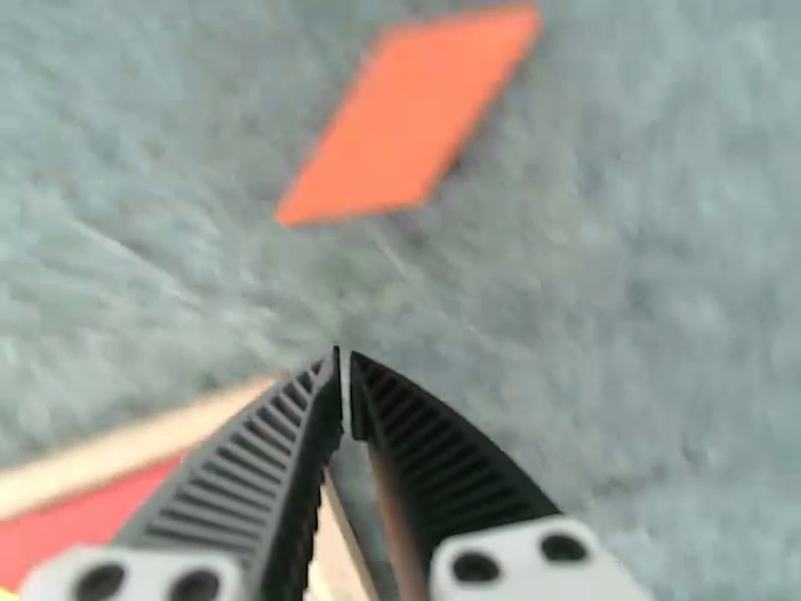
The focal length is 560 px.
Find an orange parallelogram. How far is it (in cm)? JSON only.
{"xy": [416, 103], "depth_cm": 13.9}
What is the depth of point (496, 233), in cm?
14.5
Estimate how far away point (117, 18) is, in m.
0.138
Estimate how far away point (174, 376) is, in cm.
15.3
